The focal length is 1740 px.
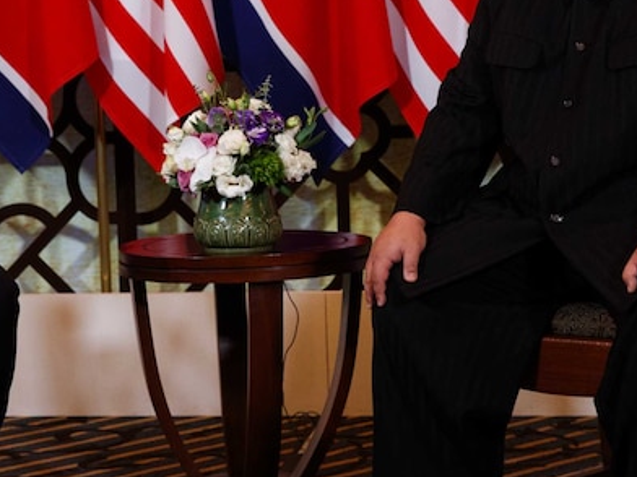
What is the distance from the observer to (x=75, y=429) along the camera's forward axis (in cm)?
446

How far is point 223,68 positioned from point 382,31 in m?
0.40

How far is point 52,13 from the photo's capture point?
4211 mm

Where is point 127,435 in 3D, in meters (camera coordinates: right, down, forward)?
(-0.48, 0.50, 4.36)

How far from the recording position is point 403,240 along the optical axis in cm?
302

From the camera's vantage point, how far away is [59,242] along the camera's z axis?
4.75 meters

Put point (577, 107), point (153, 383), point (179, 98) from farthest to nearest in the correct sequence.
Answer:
1. point (179, 98)
2. point (153, 383)
3. point (577, 107)

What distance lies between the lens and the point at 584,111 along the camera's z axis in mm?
2979

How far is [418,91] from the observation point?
430 centimetres

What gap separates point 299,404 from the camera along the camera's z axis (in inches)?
181

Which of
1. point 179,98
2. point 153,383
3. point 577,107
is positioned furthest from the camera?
point 179,98

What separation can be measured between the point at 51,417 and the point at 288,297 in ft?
2.33

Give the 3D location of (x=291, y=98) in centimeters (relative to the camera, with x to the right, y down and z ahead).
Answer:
(-7, -35, 428)

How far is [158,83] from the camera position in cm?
429

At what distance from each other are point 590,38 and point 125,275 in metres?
1.04

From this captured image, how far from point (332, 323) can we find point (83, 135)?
0.84m

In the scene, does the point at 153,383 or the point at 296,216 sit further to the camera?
the point at 296,216

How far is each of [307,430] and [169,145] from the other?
3.94 ft

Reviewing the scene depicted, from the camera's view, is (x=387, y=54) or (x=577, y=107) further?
(x=387, y=54)

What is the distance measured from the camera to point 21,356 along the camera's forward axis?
4.58m

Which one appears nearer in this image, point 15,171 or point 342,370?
point 342,370

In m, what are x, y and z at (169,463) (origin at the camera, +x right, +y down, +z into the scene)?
(-0.35, 0.52, 4.04)

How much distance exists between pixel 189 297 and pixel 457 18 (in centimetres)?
103
